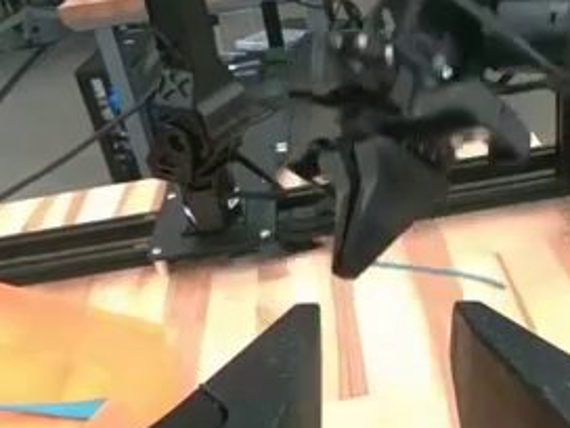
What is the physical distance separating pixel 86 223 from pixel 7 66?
13.553ft

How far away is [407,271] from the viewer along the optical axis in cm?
61.5

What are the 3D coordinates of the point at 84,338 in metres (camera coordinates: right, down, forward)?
(-0.165, 0.103, 0.575)

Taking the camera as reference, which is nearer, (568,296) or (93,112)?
(568,296)

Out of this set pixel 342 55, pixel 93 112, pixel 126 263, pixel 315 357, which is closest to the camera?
pixel 315 357

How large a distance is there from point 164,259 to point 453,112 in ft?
1.300

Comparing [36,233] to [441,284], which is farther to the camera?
[36,233]

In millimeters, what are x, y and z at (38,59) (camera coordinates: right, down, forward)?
(-1550, -976, 4404)

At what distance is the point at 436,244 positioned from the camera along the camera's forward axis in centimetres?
64.1

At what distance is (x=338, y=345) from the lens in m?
0.550

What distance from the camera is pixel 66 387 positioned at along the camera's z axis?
56.4 cm

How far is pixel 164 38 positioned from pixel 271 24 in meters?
2.690

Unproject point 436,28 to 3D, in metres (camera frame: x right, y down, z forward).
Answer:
(0.095, -0.115, 0.415)

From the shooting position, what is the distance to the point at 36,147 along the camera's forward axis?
3.198 m

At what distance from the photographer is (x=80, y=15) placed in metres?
1.895

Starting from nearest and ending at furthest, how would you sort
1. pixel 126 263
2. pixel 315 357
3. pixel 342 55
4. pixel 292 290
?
1. pixel 315 357
2. pixel 342 55
3. pixel 292 290
4. pixel 126 263

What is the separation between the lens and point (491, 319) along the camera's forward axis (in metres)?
0.095

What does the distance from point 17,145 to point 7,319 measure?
286.1cm

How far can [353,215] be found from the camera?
0.403 m

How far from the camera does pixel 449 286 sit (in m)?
0.585

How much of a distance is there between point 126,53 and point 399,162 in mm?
1789

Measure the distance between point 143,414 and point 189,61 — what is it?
11.44 inches

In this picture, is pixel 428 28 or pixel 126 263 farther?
pixel 126 263
